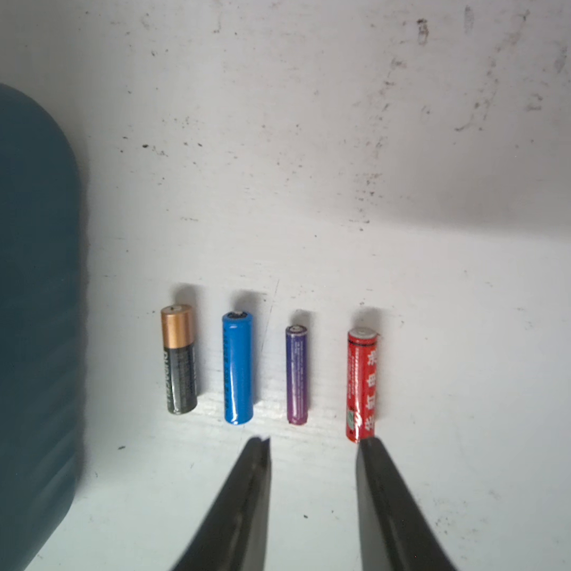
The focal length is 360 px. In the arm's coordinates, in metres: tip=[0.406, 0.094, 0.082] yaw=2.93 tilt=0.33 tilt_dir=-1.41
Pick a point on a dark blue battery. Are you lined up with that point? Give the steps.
Dark blue battery: at (238, 360)
Going straight down, the gripper lands at: (325, 344)
Offset right in the picture ≈ -0.039 m
Offset up in the picture ≈ -0.005 m
Picture right, in the arm's axes = (cos(yaw), sin(yaw)) = (cos(2.93), sin(2.93)) = (-0.978, 0.210)
Picture up, in the arm's axes = (-sin(yaw), cos(yaw)) = (-0.210, -0.978)
Move = offset right × picture right + offset up × picture up = -0.039 × (-0.978, 0.210) + (-0.005) × (-0.210, -0.978) = (0.039, -0.003) m
Goal = tip + move = (0.406, 0.094) + (0.039, -0.003) = (0.445, 0.091) m
Distance to move = √(0.039² + (-0.003)²) = 0.039 m
Lined up (within 0.02 m)? 0.039 ≥ 0.02, so no
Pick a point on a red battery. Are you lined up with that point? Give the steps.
Red battery: at (362, 338)
Going straight down, the gripper lands at: (325, 344)
Offset right in the picture ≈ 0.017 m
Offset up in the picture ≈ 0.008 m
Picture right, in the arm's axes = (cos(yaw), sin(yaw)) = (cos(2.93), sin(2.93)) = (-0.978, 0.210)
Picture up, in the arm's axes = (-sin(yaw), cos(yaw)) = (-0.210, -0.978)
Move = offset right × picture right + offset up × picture up = 0.017 × (-0.978, 0.210) + 0.008 × (-0.210, -0.978) = (-0.018, -0.004) m
Goal = tip + move = (0.406, 0.094) + (-0.018, -0.004) = (0.388, 0.090) m
Distance to move = √((-0.018)² + (-0.004)²) = 0.018 m
Lined up (within 0.02 m)? 0.018 < 0.02, so yes
